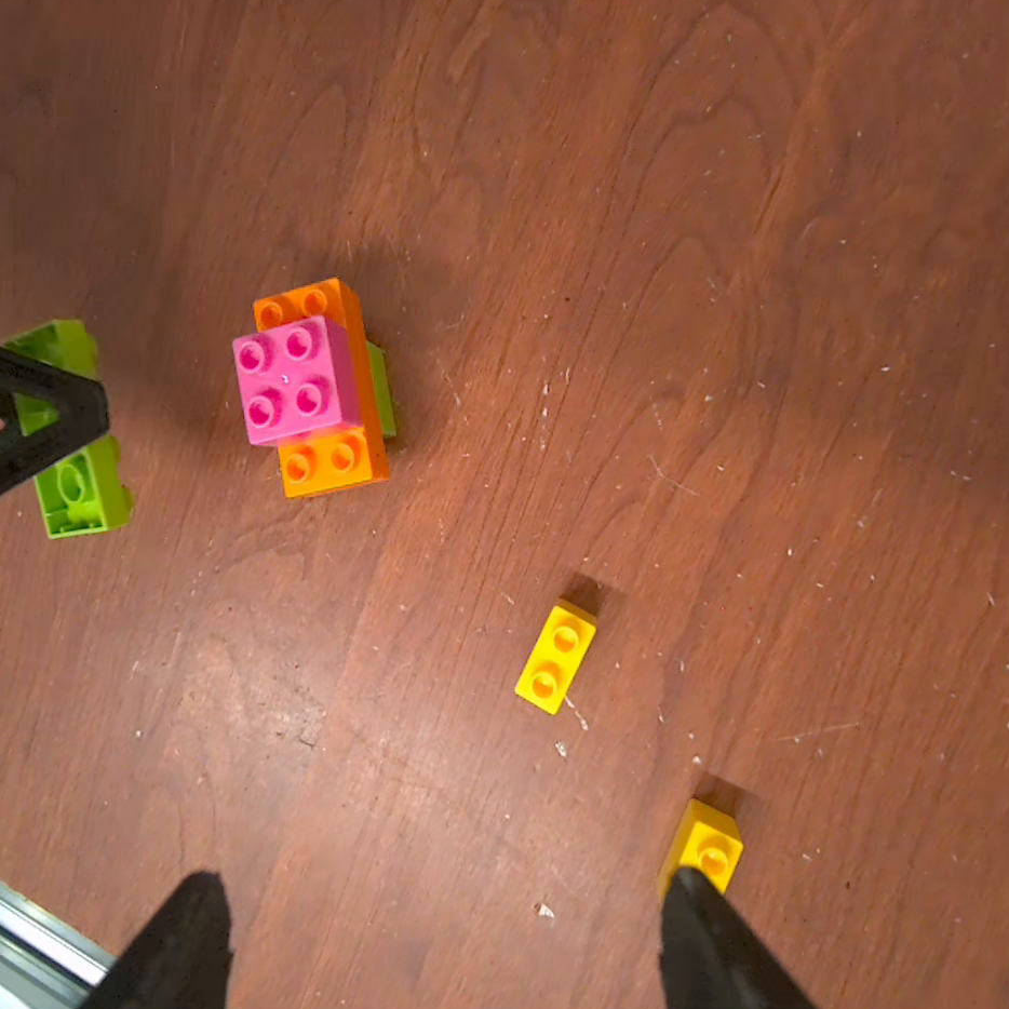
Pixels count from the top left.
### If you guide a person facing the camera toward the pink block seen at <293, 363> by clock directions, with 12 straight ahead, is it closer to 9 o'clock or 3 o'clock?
3 o'clock

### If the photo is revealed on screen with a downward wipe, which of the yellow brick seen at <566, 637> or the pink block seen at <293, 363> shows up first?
the pink block

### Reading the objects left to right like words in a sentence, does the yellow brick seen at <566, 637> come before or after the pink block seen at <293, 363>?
after

